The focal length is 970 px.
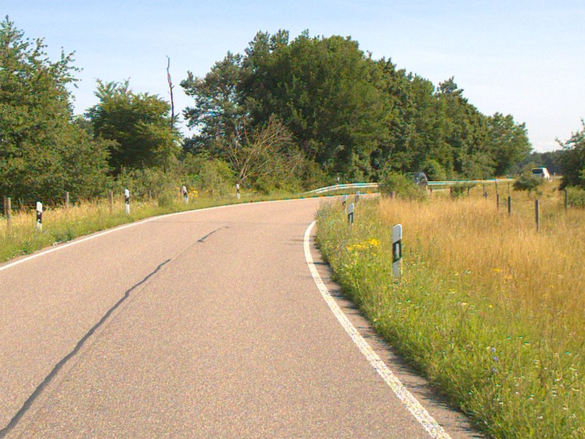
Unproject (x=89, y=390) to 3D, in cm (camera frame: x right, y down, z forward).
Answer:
(-147, 119, 697)

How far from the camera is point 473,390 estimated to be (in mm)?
7017

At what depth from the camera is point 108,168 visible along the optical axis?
57.3 meters

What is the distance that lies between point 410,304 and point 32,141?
4344 cm

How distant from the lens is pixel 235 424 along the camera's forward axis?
6264 millimetres

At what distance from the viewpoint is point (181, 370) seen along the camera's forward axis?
784 cm

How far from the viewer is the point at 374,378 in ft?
25.7

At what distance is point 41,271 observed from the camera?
1613 centimetres

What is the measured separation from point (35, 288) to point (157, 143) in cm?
4637

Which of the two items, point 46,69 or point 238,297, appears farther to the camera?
point 46,69

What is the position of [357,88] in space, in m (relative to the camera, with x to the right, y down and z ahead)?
(5.10, -9.86, 77.11)

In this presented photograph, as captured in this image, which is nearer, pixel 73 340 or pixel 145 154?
pixel 73 340

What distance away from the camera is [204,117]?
78107 millimetres

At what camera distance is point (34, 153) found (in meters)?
49.7

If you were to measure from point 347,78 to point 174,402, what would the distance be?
72352 mm

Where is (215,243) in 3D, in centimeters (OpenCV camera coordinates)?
(-179, 54, 2262)

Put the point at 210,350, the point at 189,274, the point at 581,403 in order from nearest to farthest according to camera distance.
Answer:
1. the point at 581,403
2. the point at 210,350
3. the point at 189,274

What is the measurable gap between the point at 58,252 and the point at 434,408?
14.5 metres

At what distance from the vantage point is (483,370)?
7.03 m

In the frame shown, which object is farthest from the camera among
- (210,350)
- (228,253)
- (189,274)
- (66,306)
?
(228,253)

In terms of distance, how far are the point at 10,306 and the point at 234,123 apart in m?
65.1

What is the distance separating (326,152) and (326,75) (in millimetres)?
5785

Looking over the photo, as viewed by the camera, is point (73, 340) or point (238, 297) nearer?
point (73, 340)
